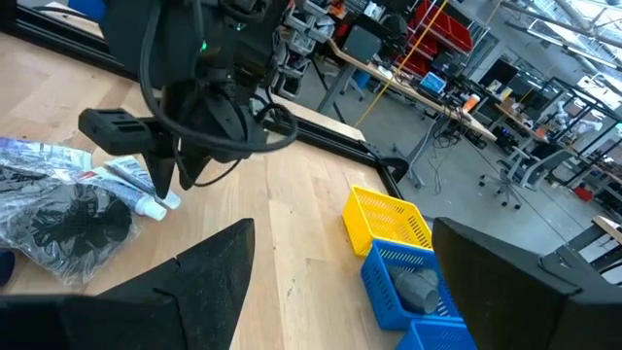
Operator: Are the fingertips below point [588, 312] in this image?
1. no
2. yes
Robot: 1. no
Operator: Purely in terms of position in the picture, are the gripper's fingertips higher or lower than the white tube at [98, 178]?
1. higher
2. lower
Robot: 2. lower
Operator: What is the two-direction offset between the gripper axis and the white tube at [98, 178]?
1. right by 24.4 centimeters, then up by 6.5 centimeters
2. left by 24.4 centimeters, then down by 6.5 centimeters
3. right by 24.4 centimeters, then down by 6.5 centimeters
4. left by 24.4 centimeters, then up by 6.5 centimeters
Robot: 2. left by 24.4 centimeters, then down by 6.5 centimeters
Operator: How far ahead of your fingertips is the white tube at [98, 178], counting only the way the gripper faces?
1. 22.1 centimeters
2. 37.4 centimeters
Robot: 1. 22.1 centimeters
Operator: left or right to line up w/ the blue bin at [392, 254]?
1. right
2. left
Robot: 1. right
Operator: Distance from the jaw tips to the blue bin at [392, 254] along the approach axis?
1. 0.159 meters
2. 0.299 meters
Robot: 2. 0.299 meters
